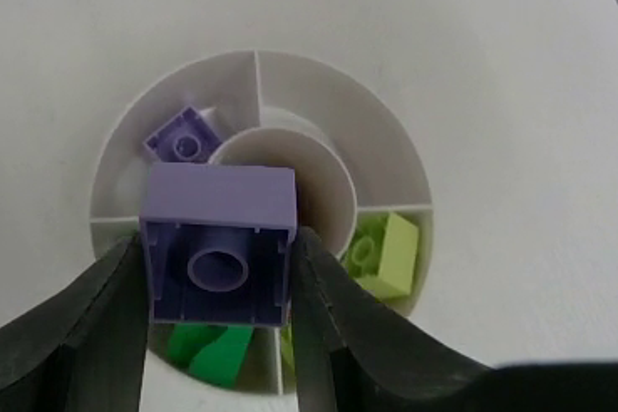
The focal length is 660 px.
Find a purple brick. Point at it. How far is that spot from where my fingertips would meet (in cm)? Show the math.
Where the fingertips would meet: pixel (221, 246), depth: about 14.9 cm
Purple brick: pixel (216, 223), depth: about 13.2 cm
Forward = object depth - fingertip depth = 13.2 - 14.9 = -1.7 cm
Right of the fingertips: about 0.0 cm
Down from the fingertips: about -0.7 cm
Straight-line distance = sqrt(forward^2 + right^2 + down^2) = sqrt((-1.7)^2 + 0.0^2 + (-0.7)^2) = 1.8 cm
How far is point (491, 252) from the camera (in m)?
0.386
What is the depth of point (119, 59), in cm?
38.3
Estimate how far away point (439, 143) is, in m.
0.398
